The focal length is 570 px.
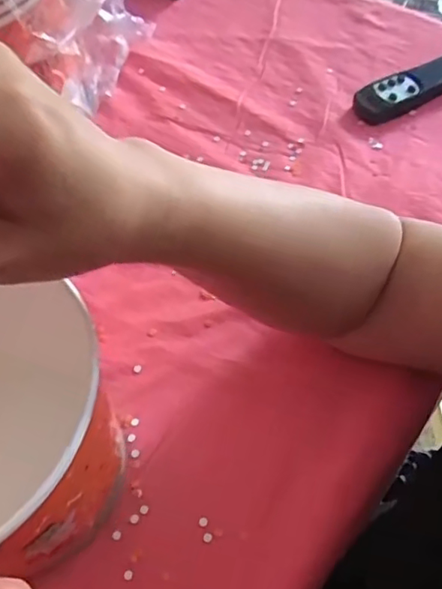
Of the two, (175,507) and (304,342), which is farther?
(304,342)

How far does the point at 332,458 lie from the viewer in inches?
13.88

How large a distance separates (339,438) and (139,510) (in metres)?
0.13

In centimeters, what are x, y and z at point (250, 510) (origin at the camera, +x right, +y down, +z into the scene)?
(1.8, 13.3, 34.0)

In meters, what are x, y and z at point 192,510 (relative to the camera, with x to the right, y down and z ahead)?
(-0.017, 0.133, 0.340)

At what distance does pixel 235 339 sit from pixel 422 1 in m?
1.20

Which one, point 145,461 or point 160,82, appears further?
point 160,82

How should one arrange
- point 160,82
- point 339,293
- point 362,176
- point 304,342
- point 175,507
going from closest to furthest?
point 339,293 → point 175,507 → point 304,342 → point 362,176 → point 160,82

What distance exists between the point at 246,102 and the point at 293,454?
33.4 cm

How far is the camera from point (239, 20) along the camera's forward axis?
600 mm

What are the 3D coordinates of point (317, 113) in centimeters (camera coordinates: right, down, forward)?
(8.7, -16.3, 52.0)

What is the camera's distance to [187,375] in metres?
0.39

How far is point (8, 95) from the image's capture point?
0.478 feet

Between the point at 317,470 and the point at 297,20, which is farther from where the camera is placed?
the point at 297,20

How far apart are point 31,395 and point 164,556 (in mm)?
127

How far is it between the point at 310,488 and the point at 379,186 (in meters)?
0.25

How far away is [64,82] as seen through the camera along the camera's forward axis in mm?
479

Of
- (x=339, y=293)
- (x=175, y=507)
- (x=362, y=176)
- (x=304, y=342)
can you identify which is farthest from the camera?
(x=362, y=176)

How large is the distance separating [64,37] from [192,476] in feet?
1.10

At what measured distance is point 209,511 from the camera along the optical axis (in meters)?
0.34

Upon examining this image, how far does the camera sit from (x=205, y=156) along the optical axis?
495mm

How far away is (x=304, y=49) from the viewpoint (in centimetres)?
57.0

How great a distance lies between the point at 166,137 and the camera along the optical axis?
1.689ft
